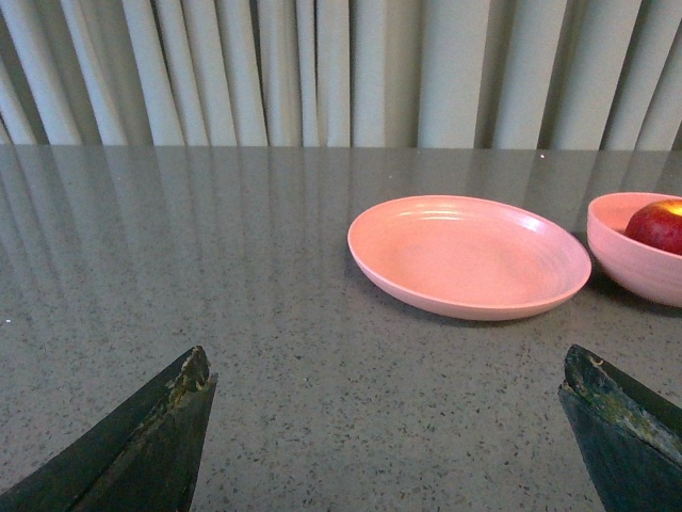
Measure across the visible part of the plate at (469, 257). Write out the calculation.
Actual size ≈ 18.3 cm
Edges: (347, 238), (588, 278)
Size in the image = √((588 − 347)² + (278 − 238)²) = 244 px
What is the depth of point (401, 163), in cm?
65.2
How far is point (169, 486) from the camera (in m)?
0.081
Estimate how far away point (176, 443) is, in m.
0.082
